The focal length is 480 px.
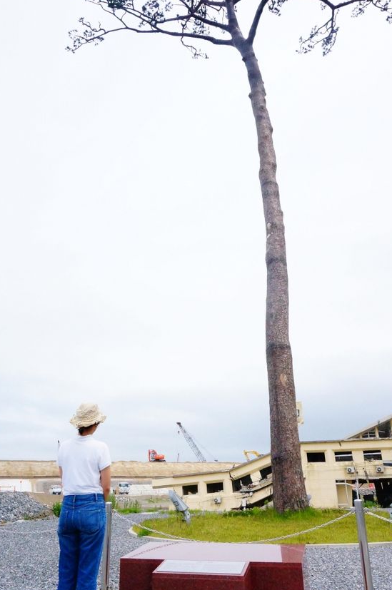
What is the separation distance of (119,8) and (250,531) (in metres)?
17.6

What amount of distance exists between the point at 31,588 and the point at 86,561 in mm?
3187

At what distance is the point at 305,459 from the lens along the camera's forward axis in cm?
1748

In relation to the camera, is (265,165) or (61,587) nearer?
(61,587)

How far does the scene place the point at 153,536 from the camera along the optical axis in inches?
390

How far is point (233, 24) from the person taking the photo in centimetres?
1599

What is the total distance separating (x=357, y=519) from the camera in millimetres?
5263

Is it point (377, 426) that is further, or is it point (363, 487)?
point (377, 426)

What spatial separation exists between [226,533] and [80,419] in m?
6.59

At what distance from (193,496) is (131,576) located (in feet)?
54.0

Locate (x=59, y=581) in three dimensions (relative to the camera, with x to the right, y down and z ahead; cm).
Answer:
(-105, 221, 371)

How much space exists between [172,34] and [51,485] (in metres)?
25.7

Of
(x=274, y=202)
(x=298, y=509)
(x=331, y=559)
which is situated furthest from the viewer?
(x=274, y=202)

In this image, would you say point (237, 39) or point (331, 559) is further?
point (237, 39)

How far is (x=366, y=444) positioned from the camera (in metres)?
17.8

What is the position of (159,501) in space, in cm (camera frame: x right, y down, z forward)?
(-196, 1109, 2585)

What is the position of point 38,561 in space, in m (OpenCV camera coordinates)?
(-2.64, 4.45, 8.03)

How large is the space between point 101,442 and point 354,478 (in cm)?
1552

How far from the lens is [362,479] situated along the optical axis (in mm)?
17449

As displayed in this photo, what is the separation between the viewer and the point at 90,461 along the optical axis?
3.80m

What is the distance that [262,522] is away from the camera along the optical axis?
10.1m

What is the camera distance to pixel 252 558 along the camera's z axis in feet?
14.4

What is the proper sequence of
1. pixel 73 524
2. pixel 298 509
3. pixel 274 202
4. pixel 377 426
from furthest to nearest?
pixel 377 426
pixel 274 202
pixel 298 509
pixel 73 524
